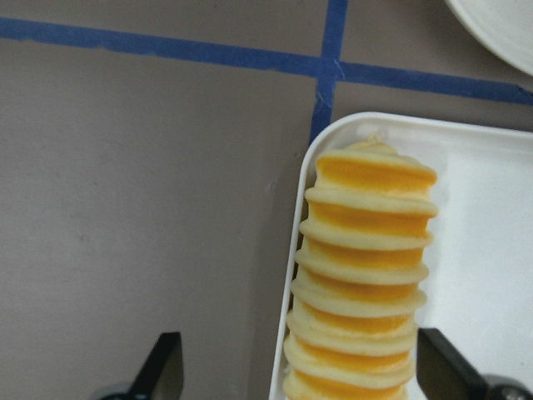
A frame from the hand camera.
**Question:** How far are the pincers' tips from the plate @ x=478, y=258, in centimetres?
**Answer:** 12.5 centimetres

